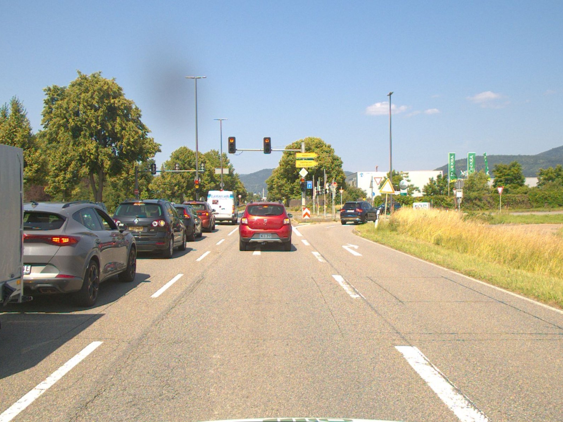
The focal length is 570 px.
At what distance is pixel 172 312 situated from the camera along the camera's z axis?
26.3 ft

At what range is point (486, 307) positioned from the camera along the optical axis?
334 inches

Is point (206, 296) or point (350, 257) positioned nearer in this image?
point (206, 296)

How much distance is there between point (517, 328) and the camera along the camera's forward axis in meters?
7.13

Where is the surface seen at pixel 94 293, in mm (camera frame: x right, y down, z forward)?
(-2701, 1129, 8177)

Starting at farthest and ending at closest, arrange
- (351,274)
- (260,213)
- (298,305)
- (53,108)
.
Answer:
(53,108)
(260,213)
(351,274)
(298,305)

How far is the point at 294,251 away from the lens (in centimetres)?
1857

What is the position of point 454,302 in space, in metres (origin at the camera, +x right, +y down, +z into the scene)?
(2.73, 1.38, 9.00)

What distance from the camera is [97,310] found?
8.13 meters

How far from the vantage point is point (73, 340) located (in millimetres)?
6232

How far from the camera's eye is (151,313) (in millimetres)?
7859

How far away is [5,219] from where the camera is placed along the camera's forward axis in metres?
5.77

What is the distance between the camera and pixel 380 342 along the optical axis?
633cm

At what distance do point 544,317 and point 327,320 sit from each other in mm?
3050

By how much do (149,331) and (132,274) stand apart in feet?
13.8

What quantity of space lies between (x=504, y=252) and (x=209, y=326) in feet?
38.9

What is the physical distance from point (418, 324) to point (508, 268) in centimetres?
703

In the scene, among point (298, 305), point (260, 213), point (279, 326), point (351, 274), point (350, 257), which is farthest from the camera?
point (260, 213)

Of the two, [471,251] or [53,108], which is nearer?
[471,251]

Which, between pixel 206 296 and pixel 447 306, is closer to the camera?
pixel 447 306

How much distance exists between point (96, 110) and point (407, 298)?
6639 centimetres

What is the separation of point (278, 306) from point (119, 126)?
6233 cm

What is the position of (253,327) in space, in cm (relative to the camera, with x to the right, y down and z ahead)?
(-35, 138, 705)
